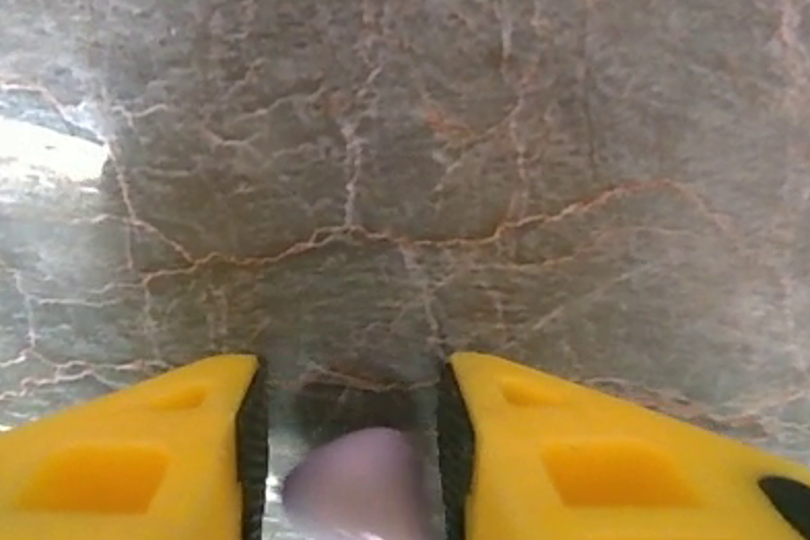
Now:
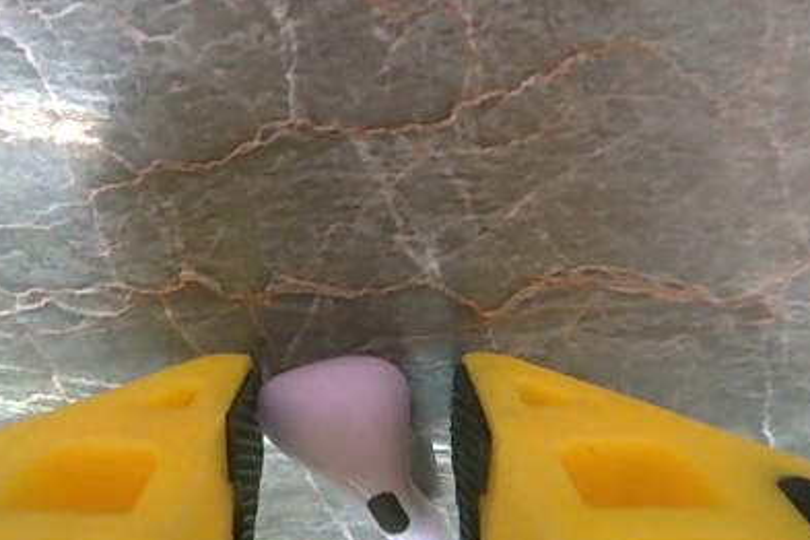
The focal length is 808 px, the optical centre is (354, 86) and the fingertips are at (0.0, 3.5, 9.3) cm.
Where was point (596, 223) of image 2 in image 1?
[615, 340]
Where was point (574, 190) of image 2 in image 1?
[598, 309]
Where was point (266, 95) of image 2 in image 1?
[326, 202]
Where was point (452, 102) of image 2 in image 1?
[497, 221]
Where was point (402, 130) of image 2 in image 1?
[448, 244]
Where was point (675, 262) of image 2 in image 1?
[682, 380]
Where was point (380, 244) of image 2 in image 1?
[413, 344]
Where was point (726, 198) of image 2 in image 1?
[735, 326]
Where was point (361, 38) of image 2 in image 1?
[421, 158]
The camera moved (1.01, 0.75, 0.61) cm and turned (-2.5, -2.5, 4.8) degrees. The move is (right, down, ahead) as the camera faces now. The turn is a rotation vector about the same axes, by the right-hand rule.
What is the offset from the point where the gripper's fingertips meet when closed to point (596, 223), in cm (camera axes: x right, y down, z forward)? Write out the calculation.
Match in image 1: (615, 340)
Lens distortion: small
Without the rotation = (615, 340) rotated by (2.5, 2.5, -4.8) degrees = (670, 281)
Disparity in x = 670 − 596 = 74 px
Pixels from centre = 670 − 354 = 316 px
Depth = (focal length × move right − pixels from centre × move ahead) / disparity = (808 × 1.01 − 316 × 0.61) / 74 = (816.08 − 192.76) / 74 = 623.32 / 74 = 8.4 cm
Right of the camera = (x − centre x) × depth / focal length = (596 − 354) × 8.4 / 808 = 2.5 cm
Down from the camera = (y − centre y) × depth / focal length = (223 − 86) × 8.4 / 808 = 1.4 cm
From the fingertips = (right, down, depth) − fingertips = (2.5, 1.4, 8.4) − (0.0, 3.5, 9.3) = (2.5, -2.1, -0.9) cm
Would closing now pinch that exact spot? no
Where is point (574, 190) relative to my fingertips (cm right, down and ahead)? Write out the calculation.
Match in image 1: (598, 309)
Lens distortion: small
Without the rotation = (598, 309) rotated by (2.5, 2.5, -4.8) degrees = (651, 252)
Disparity in x = 651 − 574 = 77 px
Pixels from centre = 651 − 354 = 297 px
Depth = (focal length × move right − pixels from centre × move ahead) / disparity = (808 × 1.01 − 297 × 0.61) / 77 = (816.08 − 181.17) / 77 = 634.91 / 77 = 8.2 cm
Right of the camera = (x − centre x) × depth / focal length = (574 − 354) × 8.2 / 808 = 2.2 cm
Down from the camera = (y − centre y) × depth / focal length = (190 − 86) × 8.2 / 808 = 1.1 cm
From the fingertips = (right, down, depth) − fingertips = (2.2, 1.1, 8.2) − (0.0, 3.5, 9.3) = (2.2, -2.4, -1.1) cm
Would closing now pinch that exact spot? no
